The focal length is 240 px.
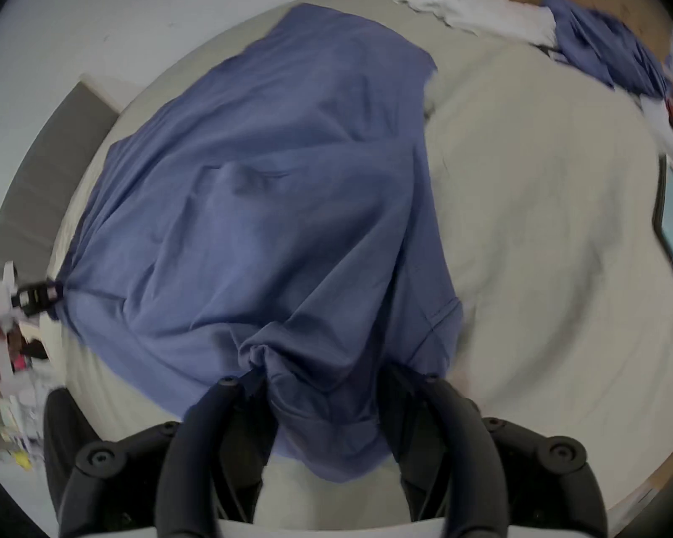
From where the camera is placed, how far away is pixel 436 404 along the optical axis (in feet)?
0.277

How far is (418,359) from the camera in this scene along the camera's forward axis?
12.6cm

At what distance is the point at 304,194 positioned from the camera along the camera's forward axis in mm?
156

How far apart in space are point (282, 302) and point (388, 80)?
0.726 ft

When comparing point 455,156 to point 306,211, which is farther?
point 306,211

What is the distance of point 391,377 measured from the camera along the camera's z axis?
4.58 inches

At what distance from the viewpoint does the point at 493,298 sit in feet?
0.315

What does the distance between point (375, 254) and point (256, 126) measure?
6.66 inches

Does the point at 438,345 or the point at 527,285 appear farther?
the point at 438,345

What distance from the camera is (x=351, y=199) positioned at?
0.149 m

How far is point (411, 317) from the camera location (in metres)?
0.131

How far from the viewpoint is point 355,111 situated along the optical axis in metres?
0.175

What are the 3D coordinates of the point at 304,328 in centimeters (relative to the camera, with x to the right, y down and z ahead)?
(-1.8, 3.4, 13.4)

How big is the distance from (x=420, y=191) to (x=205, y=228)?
16.7 centimetres

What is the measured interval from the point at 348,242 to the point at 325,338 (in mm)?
60

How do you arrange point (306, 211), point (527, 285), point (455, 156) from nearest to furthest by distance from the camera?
point (527, 285) < point (455, 156) < point (306, 211)

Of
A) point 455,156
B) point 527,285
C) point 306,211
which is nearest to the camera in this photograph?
point 527,285

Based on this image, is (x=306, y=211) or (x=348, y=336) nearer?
(x=348, y=336)

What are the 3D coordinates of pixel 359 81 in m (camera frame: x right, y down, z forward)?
(0.023, -0.180, 0.182)

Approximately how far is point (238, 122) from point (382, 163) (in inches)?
6.55

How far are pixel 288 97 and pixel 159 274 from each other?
210 millimetres

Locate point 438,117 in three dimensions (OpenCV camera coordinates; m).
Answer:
(0.069, -0.102, 0.131)

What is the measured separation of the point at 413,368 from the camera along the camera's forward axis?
12.5cm
